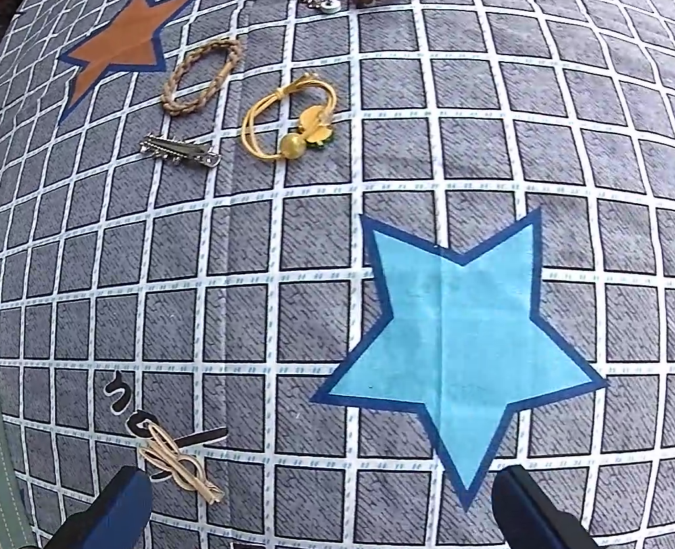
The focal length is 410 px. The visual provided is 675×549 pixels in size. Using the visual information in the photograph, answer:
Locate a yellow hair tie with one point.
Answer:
(288, 117)

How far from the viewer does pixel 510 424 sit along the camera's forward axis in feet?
0.535

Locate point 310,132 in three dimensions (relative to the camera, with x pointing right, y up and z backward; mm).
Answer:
(-13, 75, -203)

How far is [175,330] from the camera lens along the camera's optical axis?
20.2cm

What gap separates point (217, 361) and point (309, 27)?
0.702ft

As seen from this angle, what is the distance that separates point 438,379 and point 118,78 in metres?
0.307

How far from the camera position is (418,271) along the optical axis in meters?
0.184

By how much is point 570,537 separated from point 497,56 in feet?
0.779

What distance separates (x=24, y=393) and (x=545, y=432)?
32.8cm

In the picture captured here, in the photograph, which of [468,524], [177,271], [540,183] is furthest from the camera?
[177,271]

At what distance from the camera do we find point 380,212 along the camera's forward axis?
19.4 cm

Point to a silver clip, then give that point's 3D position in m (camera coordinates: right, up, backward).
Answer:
(179,149), at (-0.091, 0.078, -0.220)

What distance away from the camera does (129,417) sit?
0.197 meters

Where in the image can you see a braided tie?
[199, 74]

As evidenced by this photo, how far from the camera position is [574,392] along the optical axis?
160 millimetres

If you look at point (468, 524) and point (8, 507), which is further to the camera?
point (8, 507)

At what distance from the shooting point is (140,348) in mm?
204

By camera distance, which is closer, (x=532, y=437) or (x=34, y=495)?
(x=532, y=437)

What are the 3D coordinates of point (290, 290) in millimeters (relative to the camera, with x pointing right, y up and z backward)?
(-22, -7, -193)

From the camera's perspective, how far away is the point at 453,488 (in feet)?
0.527

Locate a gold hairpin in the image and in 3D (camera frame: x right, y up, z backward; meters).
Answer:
[179,466], at (-0.084, -0.099, -0.185)
